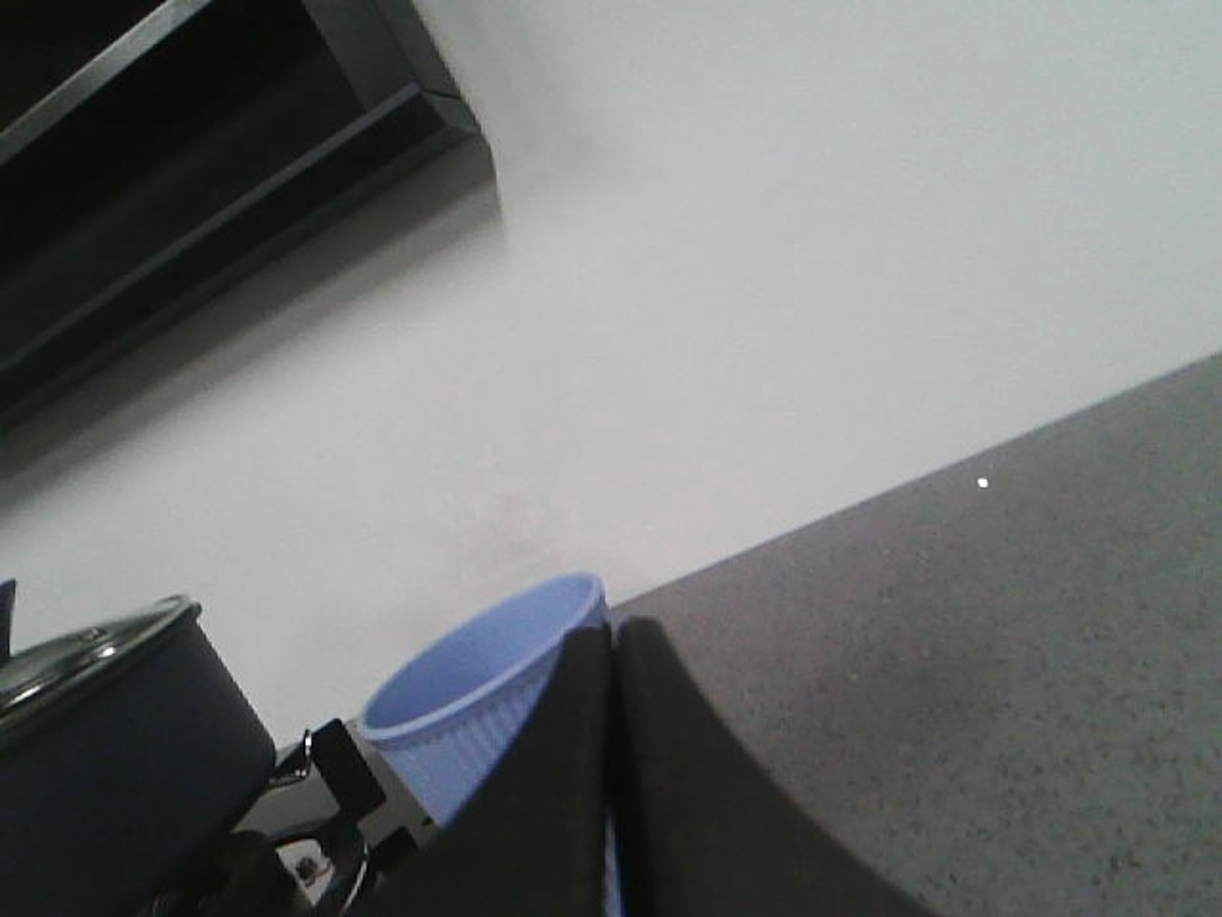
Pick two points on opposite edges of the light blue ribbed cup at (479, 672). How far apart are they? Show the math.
True size ≈ 8.0 cm
Edges: (397, 775), (557, 577)
Size in the image = √((557 − 397)² + (775 − 577)²) = 255 px
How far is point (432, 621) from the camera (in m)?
0.649
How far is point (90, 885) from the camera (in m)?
0.338
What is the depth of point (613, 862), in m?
0.097
